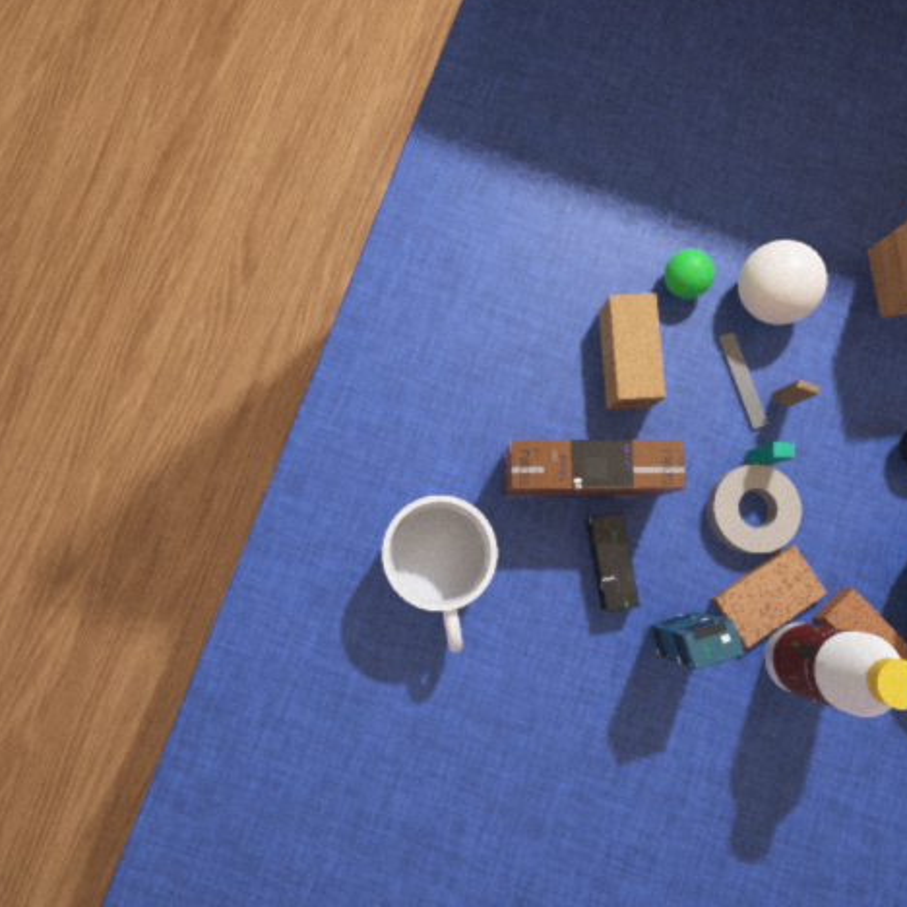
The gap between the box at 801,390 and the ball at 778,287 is 2.0 inches.
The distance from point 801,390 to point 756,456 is 2.4 inches.
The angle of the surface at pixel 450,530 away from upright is 90 deg.
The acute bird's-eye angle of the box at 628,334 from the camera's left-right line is 87 deg.
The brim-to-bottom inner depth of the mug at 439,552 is 2.4 inches.
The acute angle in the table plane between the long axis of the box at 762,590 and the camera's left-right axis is 32 deg.
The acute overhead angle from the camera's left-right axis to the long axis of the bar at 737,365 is 72 deg.
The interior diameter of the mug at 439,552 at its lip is 2.9 inches.
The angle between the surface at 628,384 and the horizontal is 1 deg.
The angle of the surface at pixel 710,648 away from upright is 90 deg.
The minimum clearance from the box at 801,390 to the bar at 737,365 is 0.4 inches.
